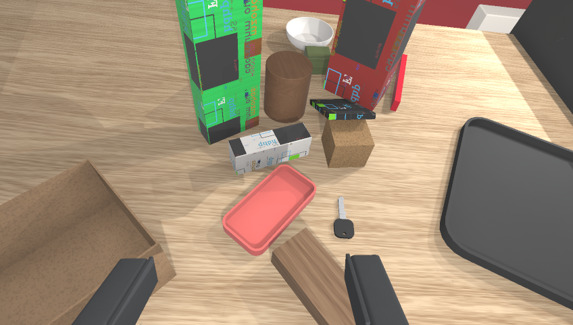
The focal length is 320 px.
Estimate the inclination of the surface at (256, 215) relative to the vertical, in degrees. Approx. 90 deg.
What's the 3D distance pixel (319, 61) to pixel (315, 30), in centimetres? Approx. 12.7 centimeters.
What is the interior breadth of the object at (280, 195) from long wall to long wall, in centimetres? Approx. 5.4 centimeters.
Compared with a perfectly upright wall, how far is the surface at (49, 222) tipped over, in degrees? Approx. 0 deg.
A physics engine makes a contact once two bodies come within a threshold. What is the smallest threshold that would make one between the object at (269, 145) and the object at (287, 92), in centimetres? Approx. 3.6 centimeters.
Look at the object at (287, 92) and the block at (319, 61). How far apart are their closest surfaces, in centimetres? Approx. 6.4 centimeters.
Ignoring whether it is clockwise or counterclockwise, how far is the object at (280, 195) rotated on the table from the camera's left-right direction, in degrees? Approx. 51 deg.
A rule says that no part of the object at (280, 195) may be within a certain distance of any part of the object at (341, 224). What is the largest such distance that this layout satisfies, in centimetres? Approx. 3.0 centimeters.
